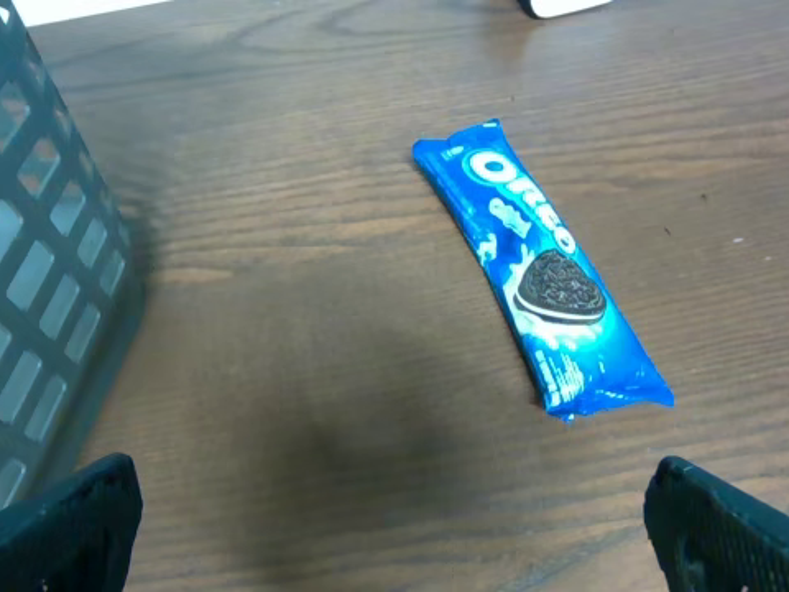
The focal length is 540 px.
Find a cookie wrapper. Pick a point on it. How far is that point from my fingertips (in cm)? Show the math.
Where the fingertips would meet: at (383, 486), depth: about 9.5 cm
Cookie wrapper: at (594, 372), depth: about 24.2 cm
Forward = object depth - fingertip depth = 24.2 - 9.5 = 14.7 cm
Right of the fingertips: about 9.4 cm
Down from the fingertips: about 0.0 cm
Distance = sqrt(forward^2 + right^2 + down^2) = sqrt(14.7^2 + 9.4^2 + 0.0^2) = 17.4 cm
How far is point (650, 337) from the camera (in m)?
0.27
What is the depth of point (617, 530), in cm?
22.6
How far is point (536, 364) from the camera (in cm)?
24.9
